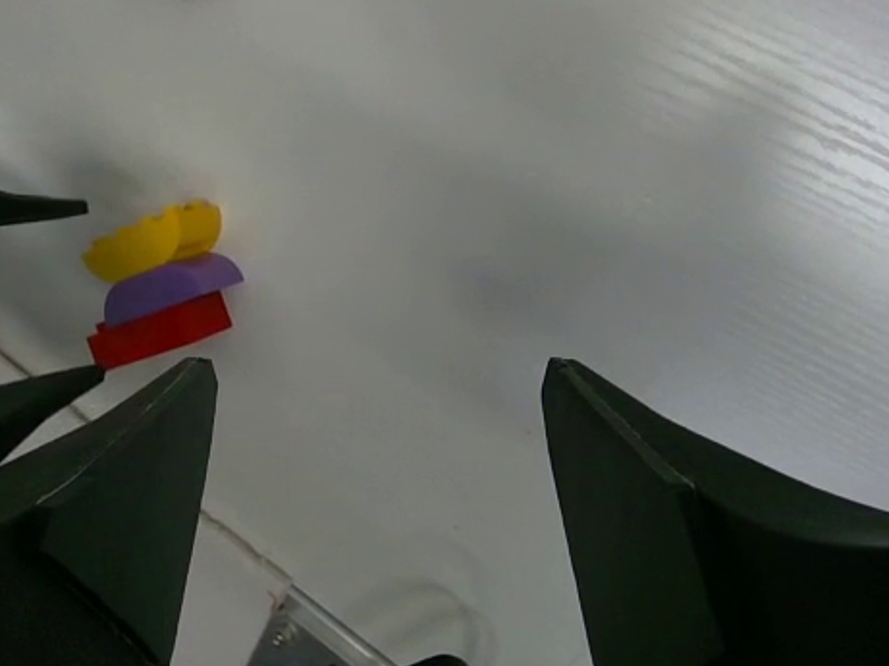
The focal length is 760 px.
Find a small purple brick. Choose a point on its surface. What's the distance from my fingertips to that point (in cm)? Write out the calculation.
Where the fingertips would meet: pixel (377, 376), depth ≈ 14.9 cm
Small purple brick: pixel (170, 284), depth ≈ 34.4 cm
Ahead = object depth - fingertip depth = 34.4 - 14.9 = 19.5 cm
Right of the fingertips ≈ -9.8 cm
Down from the fingertips ≈ -1.3 cm
Straight-line distance = sqrt(ahead^2 + right^2 + down^2) = sqrt(19.5^2 + (-9.8)^2 + (-1.3)^2) = 21.9 cm
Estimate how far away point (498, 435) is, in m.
0.321
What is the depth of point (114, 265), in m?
0.354
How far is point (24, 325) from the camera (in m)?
0.429
